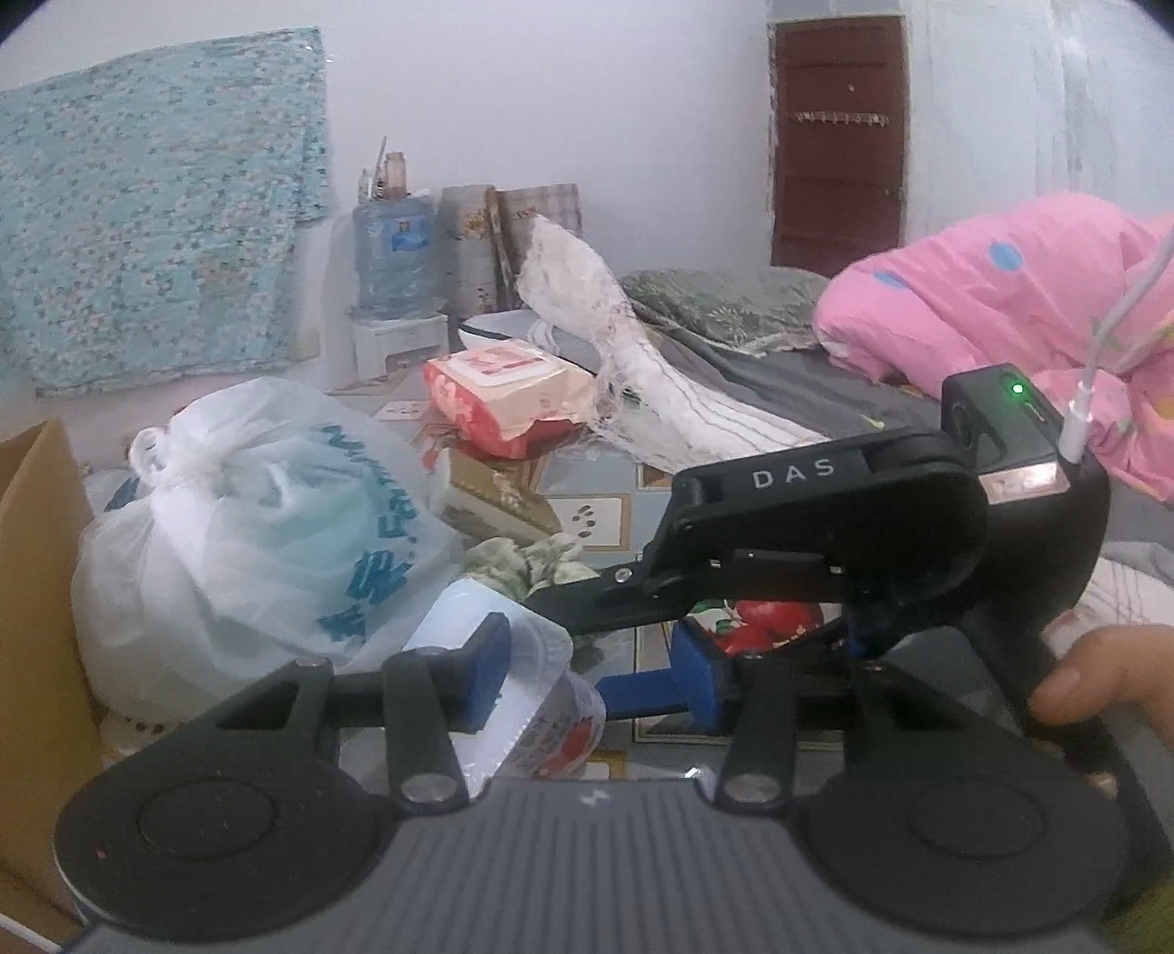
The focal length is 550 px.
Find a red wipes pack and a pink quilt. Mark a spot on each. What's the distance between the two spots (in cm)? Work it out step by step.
Red wipes pack: at (513, 396), depth ≈ 44.4 cm
Pink quilt: at (1028, 293), depth ≈ 49.7 cm
Difference across the image ≈ 64.7 cm
Depth difference = 49.7 - 44.4 = 5.3 cm
Total distance = √(difference across the image² + depth difference²) = √(64.7² + 5.3²) = 64.9 cm
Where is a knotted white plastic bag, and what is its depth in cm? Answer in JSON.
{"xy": [257, 529], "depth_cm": 19.5}
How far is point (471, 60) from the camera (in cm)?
148.6
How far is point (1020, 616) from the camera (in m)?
0.111
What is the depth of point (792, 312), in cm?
71.9
